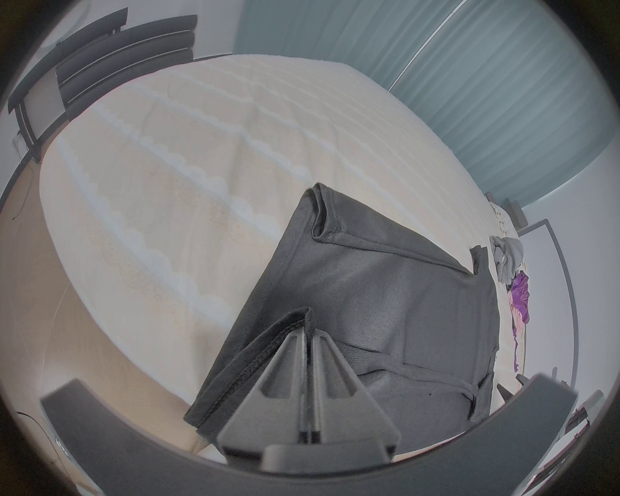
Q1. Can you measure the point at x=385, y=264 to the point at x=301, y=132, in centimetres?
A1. About 20.1 cm.

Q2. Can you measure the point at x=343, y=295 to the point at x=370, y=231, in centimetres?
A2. About 7.1 cm.

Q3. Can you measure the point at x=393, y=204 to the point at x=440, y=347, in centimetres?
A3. About 21.0 cm.

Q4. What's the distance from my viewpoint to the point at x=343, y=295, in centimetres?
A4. It's 13.8 cm away.

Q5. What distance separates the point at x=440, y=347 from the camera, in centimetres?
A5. It's roughly 16.6 cm from the lens.

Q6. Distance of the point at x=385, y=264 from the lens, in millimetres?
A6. Estimated at 168 mm.

